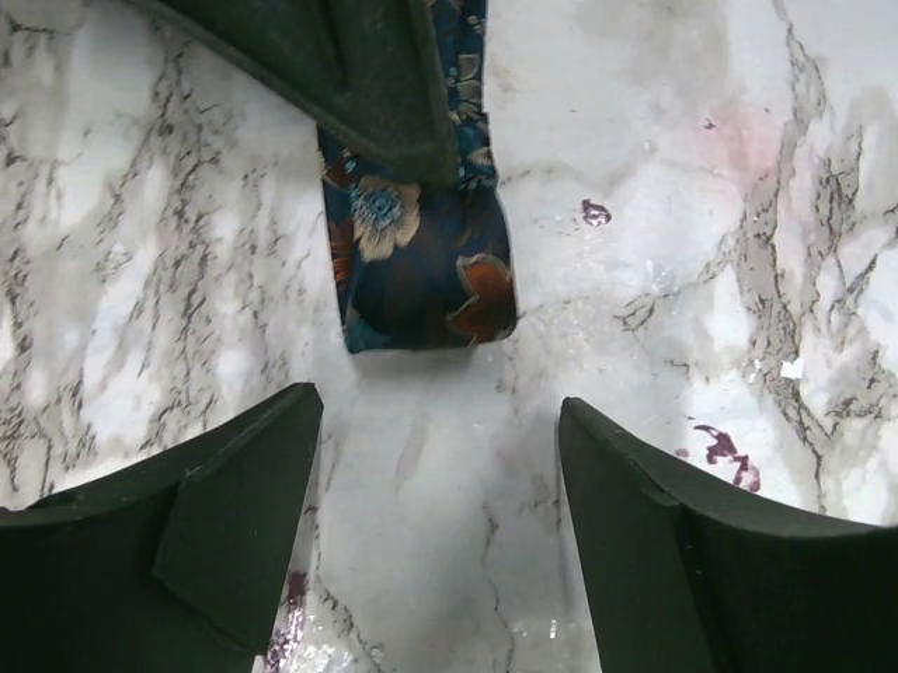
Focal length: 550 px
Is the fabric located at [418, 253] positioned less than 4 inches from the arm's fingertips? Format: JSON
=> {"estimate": true}
